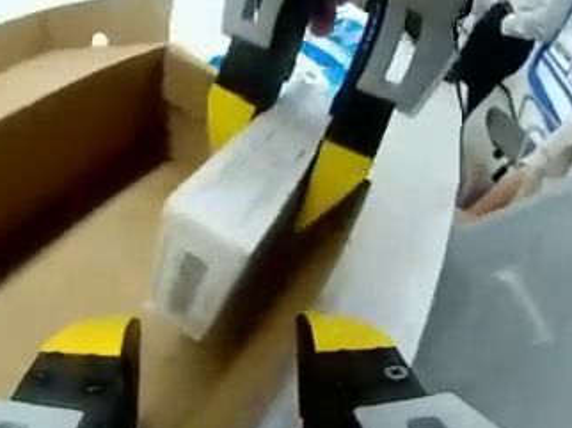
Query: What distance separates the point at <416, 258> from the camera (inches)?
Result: 13.0
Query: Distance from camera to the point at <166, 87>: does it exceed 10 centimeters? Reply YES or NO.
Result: YES
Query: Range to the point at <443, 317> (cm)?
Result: 30.7
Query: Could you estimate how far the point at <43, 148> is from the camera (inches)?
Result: 6.4
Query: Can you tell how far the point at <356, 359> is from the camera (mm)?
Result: 85
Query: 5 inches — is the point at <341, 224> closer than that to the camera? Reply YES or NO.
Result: NO
